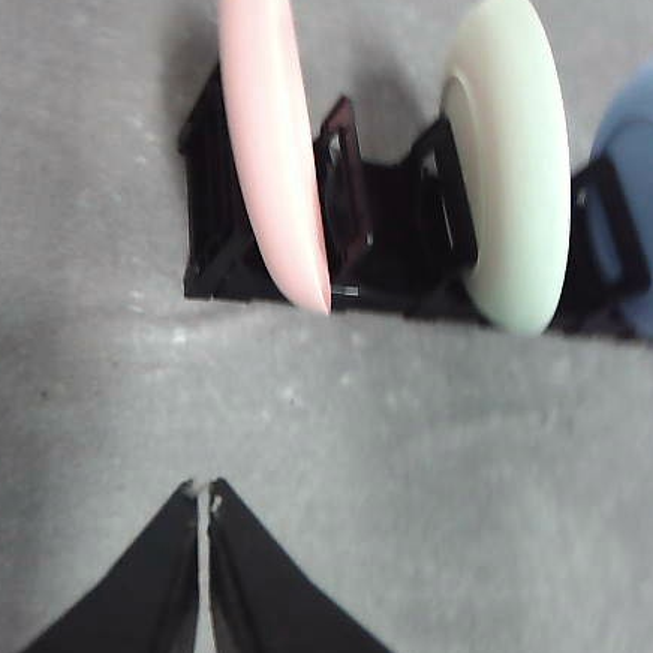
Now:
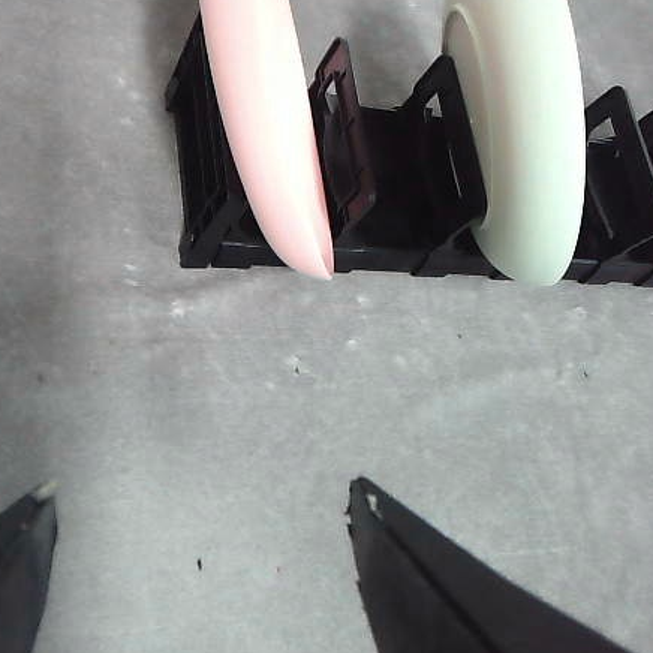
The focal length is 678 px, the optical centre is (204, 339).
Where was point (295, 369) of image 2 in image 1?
[290, 401]
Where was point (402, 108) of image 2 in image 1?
[400, 165]
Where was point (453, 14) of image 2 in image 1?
[451, 80]
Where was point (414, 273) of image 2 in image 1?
[406, 316]
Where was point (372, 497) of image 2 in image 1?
on the gripper
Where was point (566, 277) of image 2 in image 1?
[551, 329]
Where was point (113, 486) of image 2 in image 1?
[108, 503]
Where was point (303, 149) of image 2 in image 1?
[308, 188]
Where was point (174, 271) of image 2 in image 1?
[178, 301]
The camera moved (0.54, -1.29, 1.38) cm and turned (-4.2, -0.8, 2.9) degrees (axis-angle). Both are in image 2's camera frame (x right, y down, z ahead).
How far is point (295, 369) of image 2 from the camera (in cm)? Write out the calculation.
Same point in image 1: (290, 401)
Lens distortion: small
Without the rotation = (290, 401) rotated by (4.2, 0.8, -2.9) degrees = (301, 347)
Disparity in y = 347 − 369 = -22 px
Pixels from centre = 347 − 339 = 8 px
Depth = (focal length × move down − pixels from centre × move ahead) / disparity = (678 × (-1.29) − 8 × 1.38) / (-22) = (-874.62 − 11.04) / (-22) = -885.66 / (-22) = 40.3 cm
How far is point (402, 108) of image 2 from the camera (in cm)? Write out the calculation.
Same point in image 1: (400, 165)
Lens distortion: small
Without the rotation = (400, 165) rotated by (4.2, 0.8, -2.9) degrees = (404, 100)
Disparity in y = 100 − 108 = -8 px, too small to triangulate
Depth ≈ 45.6 cm
